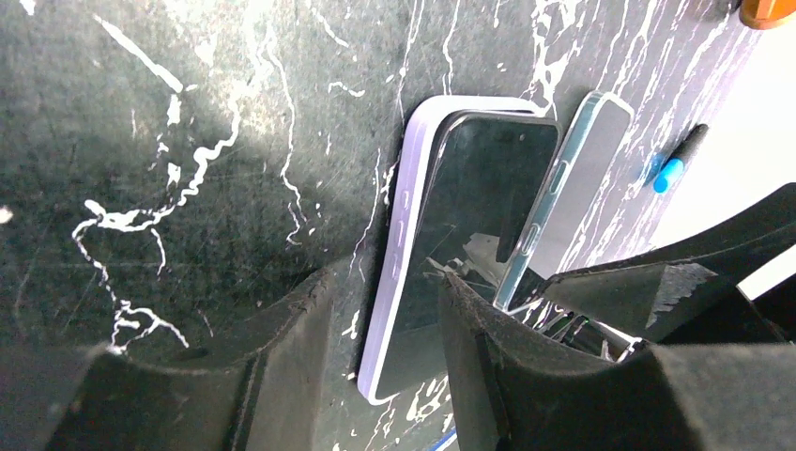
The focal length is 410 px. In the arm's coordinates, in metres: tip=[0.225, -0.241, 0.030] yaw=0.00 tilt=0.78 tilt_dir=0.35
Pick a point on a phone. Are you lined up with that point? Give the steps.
Phone: at (493, 147)
Where the gripper would land if lowered straight down: (358, 258)
Offset right in the image ~ 0.052 m
Offset up in the image ~ 0.037 m
Image right, in the arm's axes = (cos(yaw), sin(yaw)) = (cos(0.00), sin(0.00)) = (1.000, 0.000)
Image up, in the arm's axes = (-sin(yaw), cos(yaw)) = (0.000, 1.000)
Move = offset right * image right + offset up * image up = 0.052 * (1.000, 0.000) + 0.037 * (0.000, 1.000) = (0.052, 0.037) m
New position = tip + move = (0.225, -0.241) + (0.052, 0.037) = (0.277, -0.204) m
Length of the move = sqrt(0.052**2 + 0.037**2) = 0.064 m
Lined up (within 0.02 m)? 0.064 >= 0.02, so no
